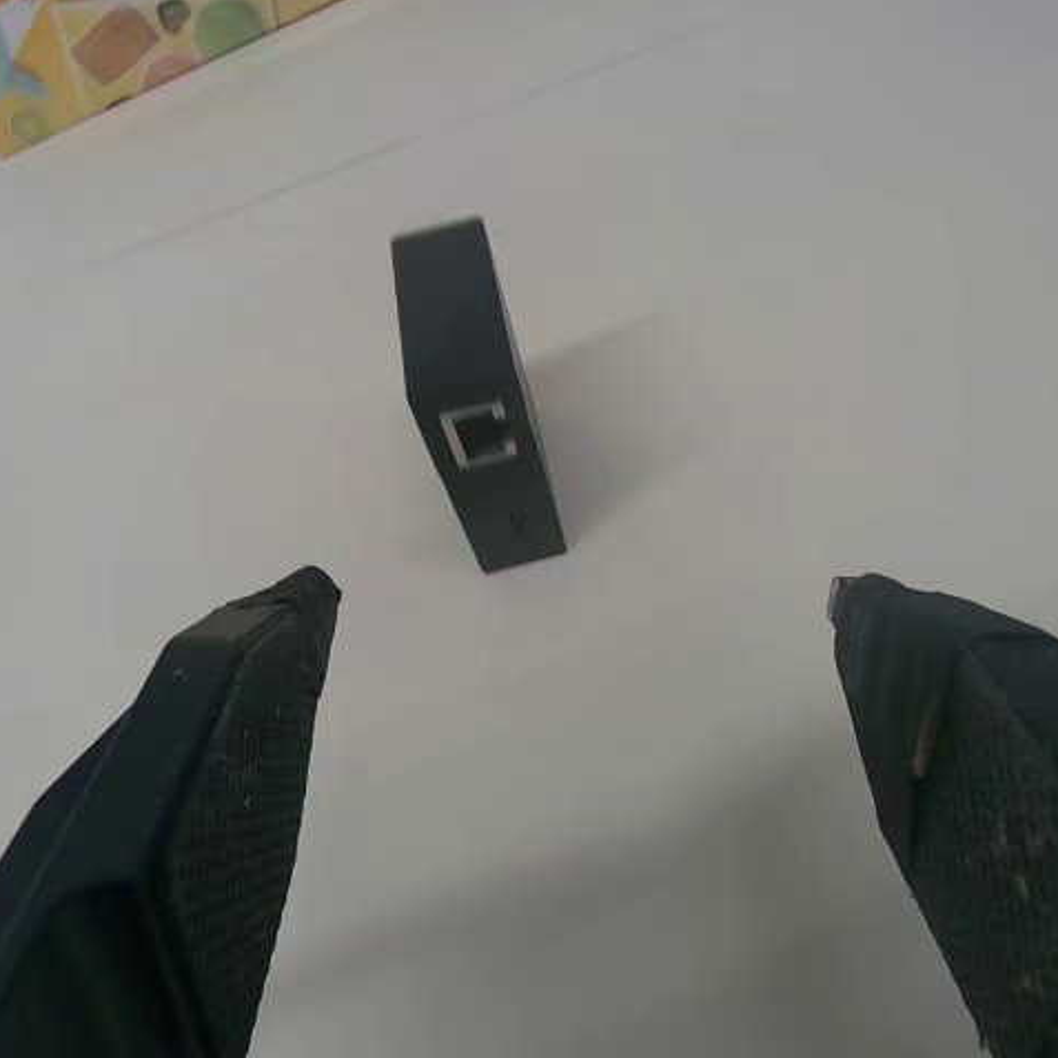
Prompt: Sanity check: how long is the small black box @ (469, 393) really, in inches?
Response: 2.5 inches.

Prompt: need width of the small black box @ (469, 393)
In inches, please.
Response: 0.7 inches.

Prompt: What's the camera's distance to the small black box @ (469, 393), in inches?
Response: 5.5 inches.

